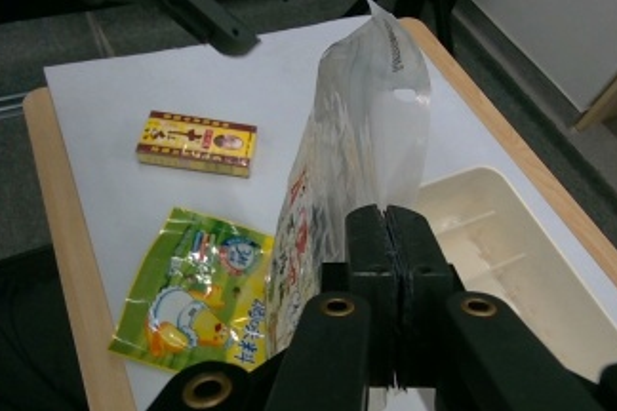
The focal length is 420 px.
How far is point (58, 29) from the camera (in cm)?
138.2
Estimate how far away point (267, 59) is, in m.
0.57
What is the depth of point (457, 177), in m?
0.40
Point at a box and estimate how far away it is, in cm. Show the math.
Location: (185, 141)
Edges: (141, 135), (255, 152)
Apparent size = sqrt((255 - 141)^2 + (152 - 135)^2) = 115 px
Actual size ≈ 12.2 cm
Depth = focal length * actual size / apparent size = 420 * 12.2 / 115 = 44.6 cm
